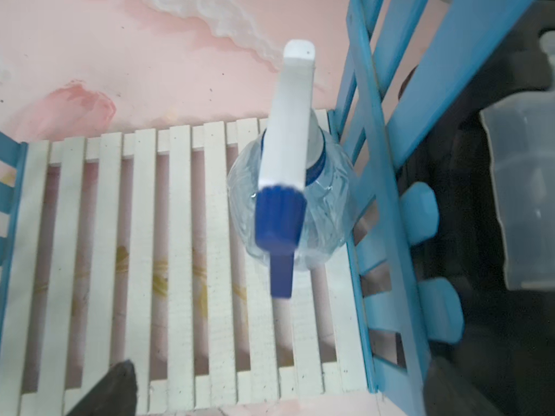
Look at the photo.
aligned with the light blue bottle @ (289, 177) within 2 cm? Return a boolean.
False
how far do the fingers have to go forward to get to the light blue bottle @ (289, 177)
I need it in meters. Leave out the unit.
0.032
